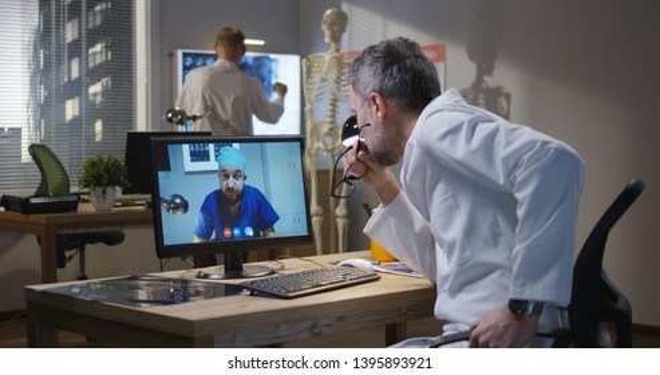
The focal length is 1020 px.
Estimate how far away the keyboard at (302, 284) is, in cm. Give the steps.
Opposite edges: (252, 292), (377, 272)
True span ≈ 34.3 cm
Span in the image = √((377 - 252)² + (292 - 272)²) = 127 px
Distance = focal length · true span / span in the image = 1020 · 34.3 / 127 = 275.5 cm
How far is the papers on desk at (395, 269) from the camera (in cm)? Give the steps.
Opposite edges: (373, 268), (422, 275)
True span ≈ 15.2 cm
Span in the image = √((422 - 373)² + (275 - 268)²) = 49 px
Distance = focal length · true span / span in the image = 1020 · 15.2 / 49 = 316.4 cm
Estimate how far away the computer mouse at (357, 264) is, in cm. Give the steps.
Opposite edges: (339, 261), (373, 267)
True span ≈ 10.9 cm
Span in the image = √((373 - 339)² + (267 - 261)²) = 35 px
Distance = focal length · true span / span in the image = 1020 · 10.9 / 35 = 317.7 cm
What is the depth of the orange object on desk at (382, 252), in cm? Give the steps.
Opposite edges: (370, 239), (395, 261)
True span ≈ 10.9 cm
Span in the image = √((395 - 370)² + (261 - 239)²) = 33 px
Distance = focal length · true span / span in the image = 1020 · 10.9 / 33 = 336.9 cm
